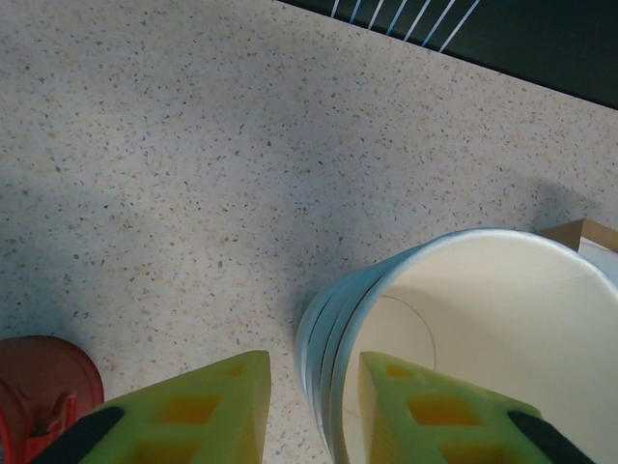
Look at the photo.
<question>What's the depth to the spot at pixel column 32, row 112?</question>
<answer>It's roughly 27.7 centimetres from the lens.</answer>
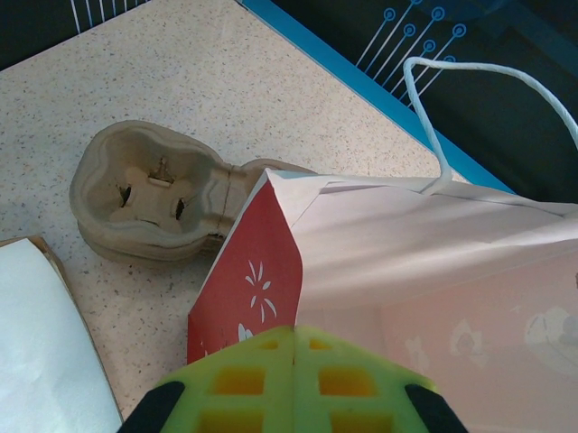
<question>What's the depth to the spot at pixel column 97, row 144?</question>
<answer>It's roughly 26.2 centimetres from the lens.</answer>
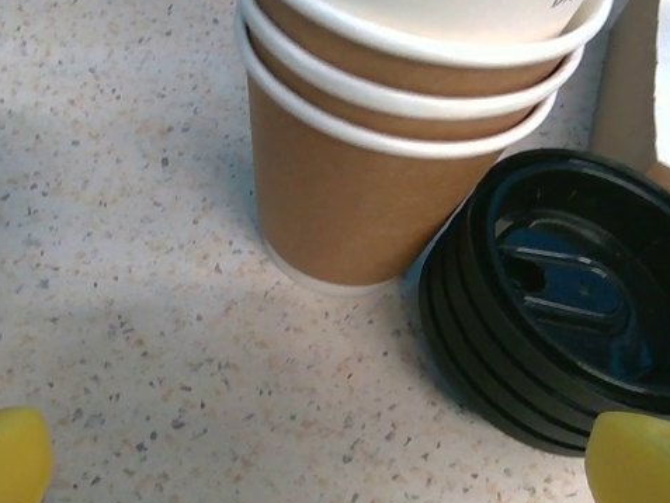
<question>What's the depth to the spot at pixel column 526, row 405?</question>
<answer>It's roughly 15.4 centimetres from the lens.</answer>
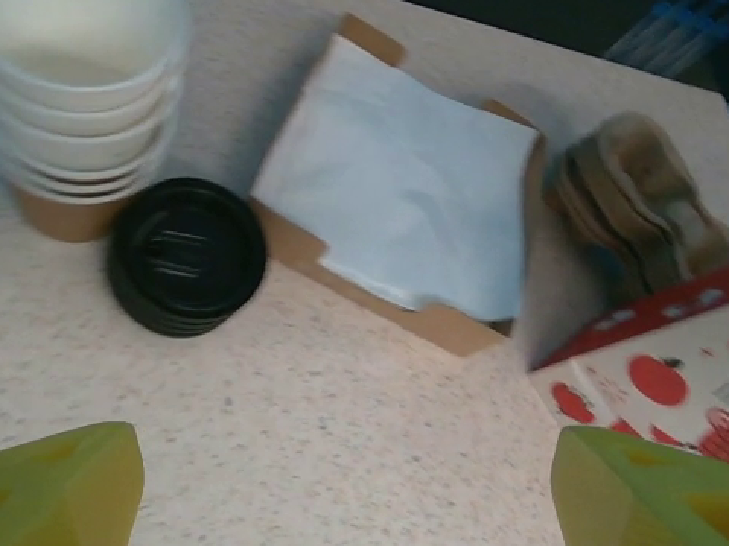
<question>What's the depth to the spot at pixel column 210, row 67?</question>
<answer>It's roughly 46.1 centimetres from the lens.</answer>
